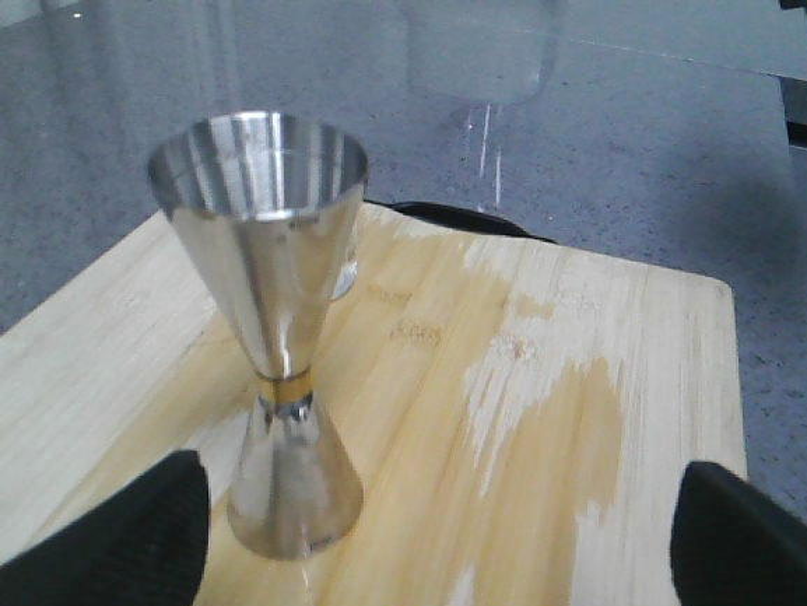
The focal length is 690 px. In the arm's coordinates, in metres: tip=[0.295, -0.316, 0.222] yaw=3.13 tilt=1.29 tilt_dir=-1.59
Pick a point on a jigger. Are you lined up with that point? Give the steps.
Jigger: pixel (259, 189)
Where the gripper would land, going straight down: below the image
Offset right in the image ≈ -0.046 m
Offset up in the image ≈ 0.073 m
Image right, in the arm's axes = (cos(yaw), sin(yaw)) = (cos(3.13), sin(3.13)) = (-1.000, 0.012)
Image up, in the arm's axes = (-sin(yaw), cos(yaw)) = (-0.012, -1.000)
Move = offset right · image right + offset up · image up = -0.046 · (-1.000, 0.012) + 0.073 · (-0.012, -1.000) = (0.045, -0.074) m
Target = tip + move = (0.295, -0.316) + (0.045, -0.074) = (0.340, -0.390) m
Length of the move = √(0.045² + (-0.074)²) = 0.087 m
Lined up (within 0.02 m)? 0.087 ≥ 0.02, so no
